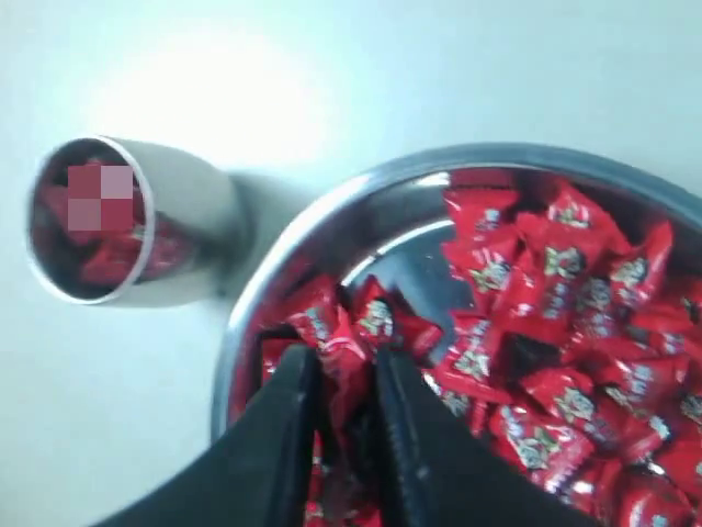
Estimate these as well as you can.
The z-distance from the camera to the surface at x=434, y=104 is 23.6 cm.
From the lens, the surface at x=484, y=192 is about 20.8 cm away.
The z-distance from the camera to the surface at x=473, y=374 is 21.0 cm.
The nearer to the camera, of the surface at x=369, y=376 and the surface at x=527, y=301, is the surface at x=369, y=376.
